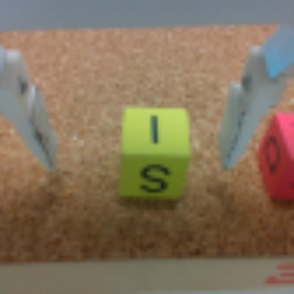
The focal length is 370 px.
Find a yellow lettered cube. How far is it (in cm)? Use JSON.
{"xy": [155, 148], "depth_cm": 17.3}
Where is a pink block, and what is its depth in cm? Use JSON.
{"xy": [274, 152], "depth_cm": 20.0}
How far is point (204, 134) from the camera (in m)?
0.236
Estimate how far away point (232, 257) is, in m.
0.183
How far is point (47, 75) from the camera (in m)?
0.263
